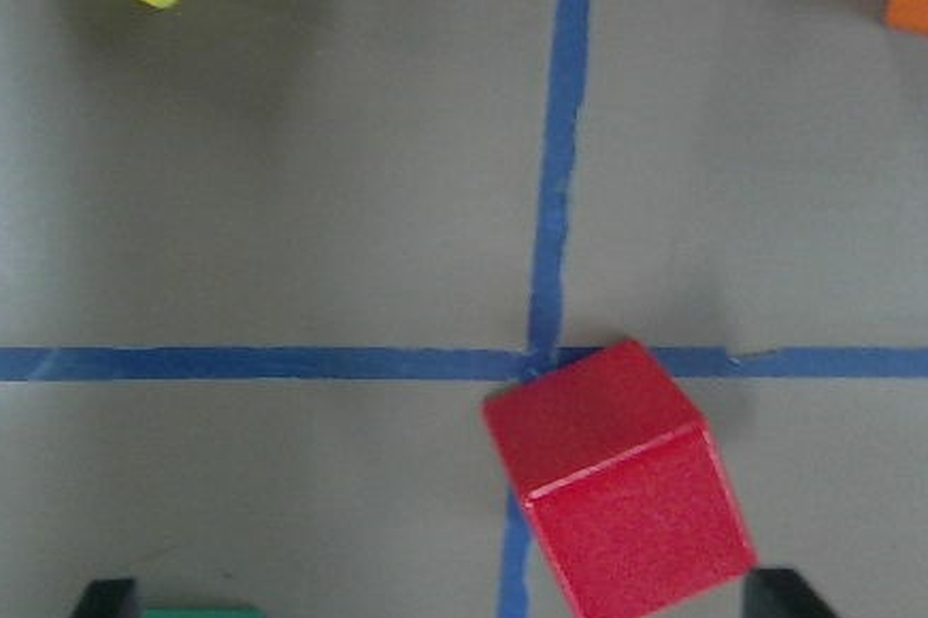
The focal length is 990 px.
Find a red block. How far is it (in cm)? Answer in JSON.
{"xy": [609, 452], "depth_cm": 24.1}
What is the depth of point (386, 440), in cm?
28.8
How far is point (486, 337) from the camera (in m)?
0.280
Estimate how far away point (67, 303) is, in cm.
26.7
